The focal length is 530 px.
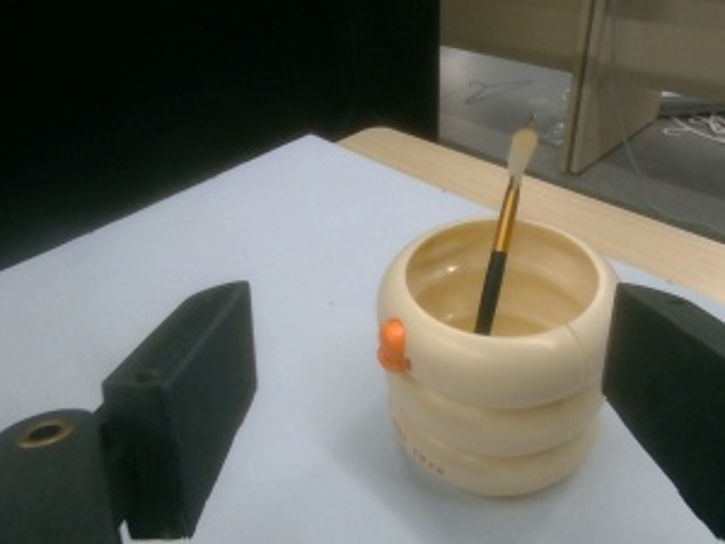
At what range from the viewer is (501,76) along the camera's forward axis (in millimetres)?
2661

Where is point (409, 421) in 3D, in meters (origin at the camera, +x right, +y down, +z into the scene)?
(0.022, 0.069, 0.241)

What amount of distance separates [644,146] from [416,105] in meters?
1.087

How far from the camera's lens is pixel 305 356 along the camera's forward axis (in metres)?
0.330

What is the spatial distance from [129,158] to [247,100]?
0.242 m

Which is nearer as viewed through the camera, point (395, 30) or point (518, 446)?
point (518, 446)

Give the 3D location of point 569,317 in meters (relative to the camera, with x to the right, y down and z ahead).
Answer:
(0.102, 0.023, 0.255)

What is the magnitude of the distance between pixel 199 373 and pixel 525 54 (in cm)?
196.9

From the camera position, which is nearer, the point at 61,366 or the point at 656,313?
the point at 656,313

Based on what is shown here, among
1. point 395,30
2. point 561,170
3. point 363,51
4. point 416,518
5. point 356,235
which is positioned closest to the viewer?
point 416,518

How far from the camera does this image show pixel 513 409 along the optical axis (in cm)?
20.0

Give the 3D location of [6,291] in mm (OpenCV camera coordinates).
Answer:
(-278, 15, 417)

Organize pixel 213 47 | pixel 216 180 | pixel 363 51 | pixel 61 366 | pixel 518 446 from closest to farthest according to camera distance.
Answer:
pixel 518 446
pixel 61 366
pixel 216 180
pixel 213 47
pixel 363 51

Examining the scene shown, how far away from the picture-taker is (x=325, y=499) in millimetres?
254

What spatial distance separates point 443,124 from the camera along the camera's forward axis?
2.302m

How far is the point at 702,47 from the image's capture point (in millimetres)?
1405

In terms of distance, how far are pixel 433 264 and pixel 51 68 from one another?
56.5cm

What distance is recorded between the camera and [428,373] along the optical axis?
0.656 ft

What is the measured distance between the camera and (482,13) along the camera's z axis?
6.008 ft

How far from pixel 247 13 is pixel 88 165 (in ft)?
1.181

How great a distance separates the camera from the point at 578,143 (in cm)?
179.6

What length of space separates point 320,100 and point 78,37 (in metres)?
0.500

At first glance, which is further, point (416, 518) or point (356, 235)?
point (356, 235)
